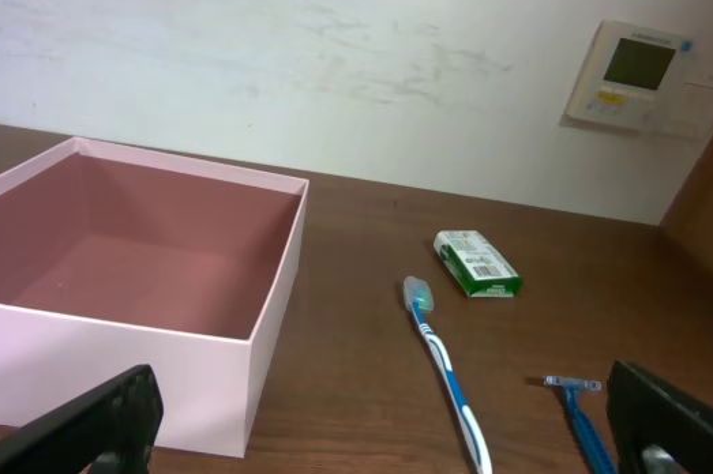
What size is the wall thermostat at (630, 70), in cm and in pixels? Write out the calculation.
Actual span ≈ 12.7 cm
Edge pixels: (616, 126), (642, 27)
Span in pixels = √((642 - 616)² + (126 - 27)²) = 102 px
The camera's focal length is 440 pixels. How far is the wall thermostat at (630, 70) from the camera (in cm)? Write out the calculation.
Depth = focal length × actual span / span in pixels = 440 × 12.7 / 102 = 54.8 cm
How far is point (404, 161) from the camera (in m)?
0.627
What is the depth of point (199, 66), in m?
0.544
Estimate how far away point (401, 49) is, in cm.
55.1
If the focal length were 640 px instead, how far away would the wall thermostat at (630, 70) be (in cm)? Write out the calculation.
Depth = focal length × actual span / span in pixels = 640 × 12.7 / 102 = 79.7 cm
